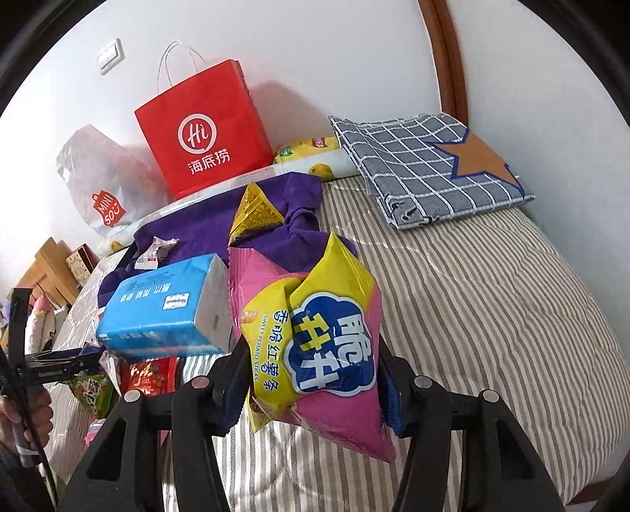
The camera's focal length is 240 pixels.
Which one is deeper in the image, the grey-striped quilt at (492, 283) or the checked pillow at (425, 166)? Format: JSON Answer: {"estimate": "checked pillow"}
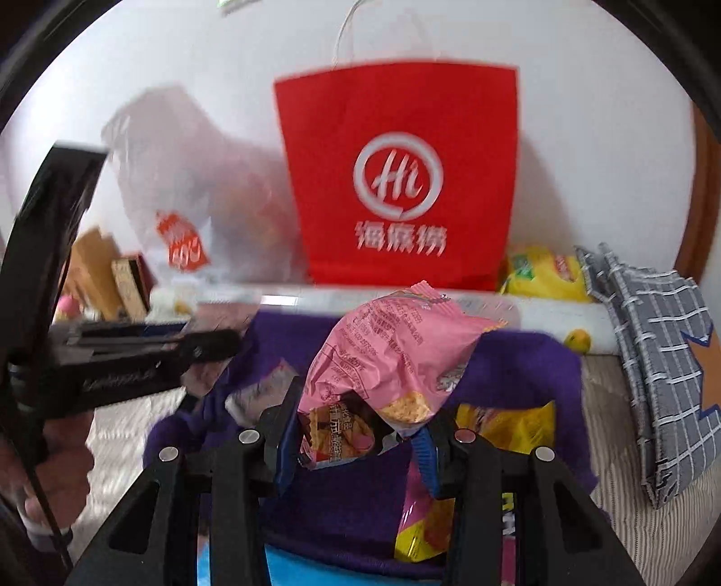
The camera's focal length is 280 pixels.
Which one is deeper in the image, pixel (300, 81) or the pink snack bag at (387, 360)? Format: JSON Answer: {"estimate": "pixel (300, 81)"}
